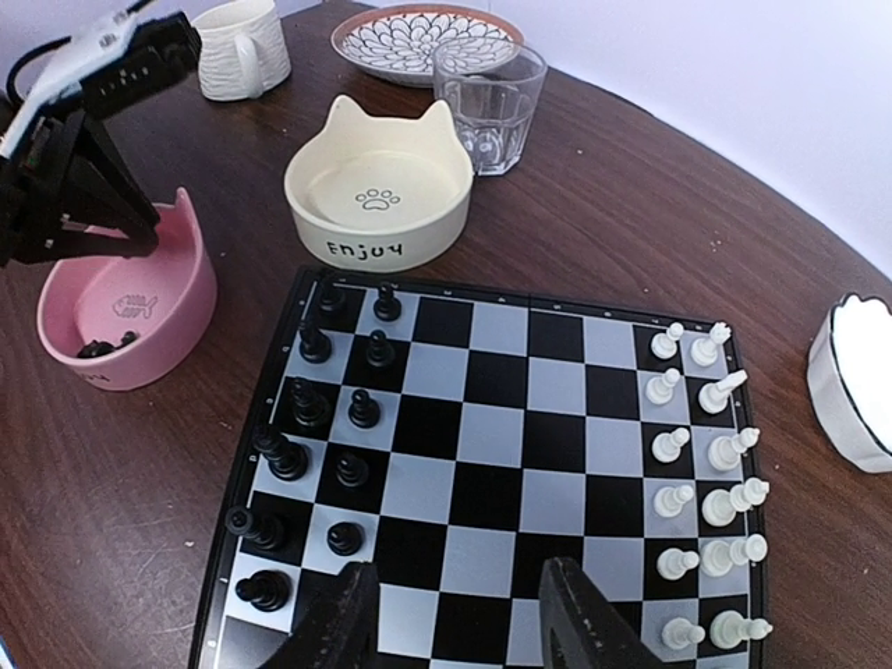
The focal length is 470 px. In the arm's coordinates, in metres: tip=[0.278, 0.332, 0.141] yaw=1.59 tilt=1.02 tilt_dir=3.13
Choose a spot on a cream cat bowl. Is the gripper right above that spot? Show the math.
Cream cat bowl: at (850, 363)
Where the gripper would land: (448, 601)
Offset right in the picture ≈ 0.305 m
Offset up in the picture ≈ 0.125 m
Picture right, in the arm's axes = (cos(yaw), sin(yaw)) = (cos(1.59), sin(1.59)) = (-0.019, 1.000)
Picture up, in the arm's axes = (-sin(yaw), cos(yaw)) = (-1.000, -0.019)
Move = offset right × picture right + offset up × picture up = 0.305 × (-0.019, 1.000) + 0.125 × (-1.000, -0.019) = (-0.131, 0.303) m
Target = tip + move = (0.278, 0.332) + (-0.131, 0.303) = (0.147, 0.635) m
Distance to move = √((-0.131)² + 0.303²) = 0.330 m
Lined up (within 0.02 m)? 0.330 ≥ 0.02, so no
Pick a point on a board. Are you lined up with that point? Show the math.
Board: at (509, 459)
Where the gripper would land: (448, 601)
Offset right in the picture ≈ 0.029 m
Offset up in the picture ≈ 0.068 m
Picture right, in the arm's axes = (cos(yaw), sin(yaw)) = (cos(1.59), sin(1.59)) = (-0.019, 1.000)
Picture up, in the arm's axes = (-sin(yaw), cos(yaw)) = (-1.000, -0.019)
Move = offset right × picture right + offset up × picture up = 0.029 × (-0.019, 1.000) + 0.068 × (-1.000, -0.019) = (-0.069, 0.028) m
Target = tip + move = (0.278, 0.332) + (-0.069, 0.028) = (0.209, 0.360) m
Distance to move = √((-0.069)² + 0.028²) = 0.074 m
Lined up (within 0.02 m)? 0.074 ≥ 0.02, so no
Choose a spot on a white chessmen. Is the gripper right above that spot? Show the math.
White chessmen: at (704, 349)
Where the gripper would land: (448, 601)
Offset right in the picture ≈ 0.151 m
Offset up in the picture ≈ 0.127 m
Picture right, in the arm's axes = (cos(yaw), sin(yaw)) = (cos(1.59), sin(1.59)) = (-0.019, 1.000)
Picture up, in the arm's axes = (-sin(yaw), cos(yaw)) = (-1.000, -0.019)
Move = offset right × picture right + offset up × picture up = 0.151 × (-0.019, 1.000) + 0.127 × (-1.000, -0.019) = (-0.130, 0.149) m
Target = tip + move = (0.278, 0.332) + (-0.130, 0.149) = (0.148, 0.481) m
Distance to move = √((-0.130)² + 0.149²) = 0.198 m
Lined up (within 0.02 m)? 0.198 ≥ 0.02, so no
